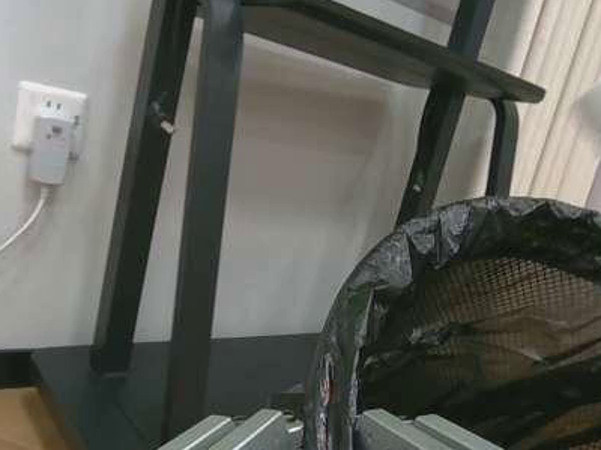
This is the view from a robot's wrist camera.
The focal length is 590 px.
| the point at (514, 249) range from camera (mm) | 263 |
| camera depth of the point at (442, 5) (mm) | 1100 |
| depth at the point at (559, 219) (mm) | 255 |
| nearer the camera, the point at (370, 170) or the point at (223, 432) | point at (223, 432) |
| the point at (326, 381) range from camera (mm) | 191 |
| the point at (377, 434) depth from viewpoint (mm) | 166 |
